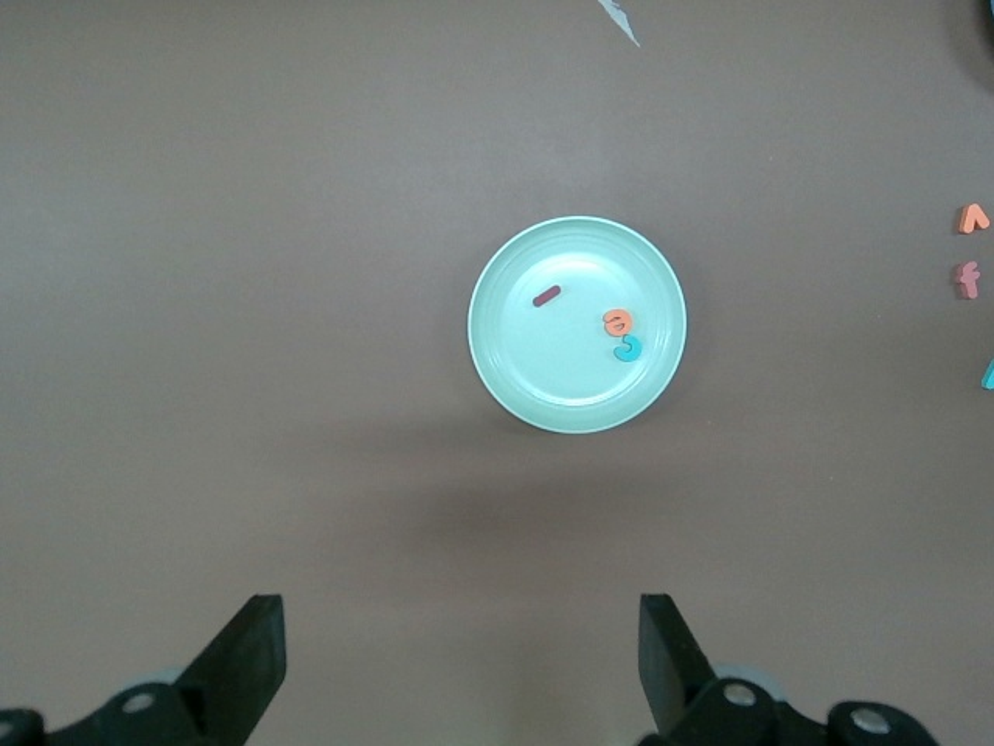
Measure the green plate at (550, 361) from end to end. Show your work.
Real size ≈ 19.7 cm
Endpoints: (468, 324), (685, 324)
Size in the image = 685 − 468 = 217 px
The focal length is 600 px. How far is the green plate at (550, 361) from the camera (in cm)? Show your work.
Distance from the camera = focal length × real size / size in the image = 600 × 19.7 / 217 = 54.5 cm
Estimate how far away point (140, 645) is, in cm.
63.9
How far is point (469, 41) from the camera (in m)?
0.534
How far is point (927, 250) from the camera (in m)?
0.550
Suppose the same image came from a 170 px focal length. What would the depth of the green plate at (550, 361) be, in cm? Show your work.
Distance from the camera = focal length × real size / size in the image = 170 × 19.7 / 217 = 15.4 cm
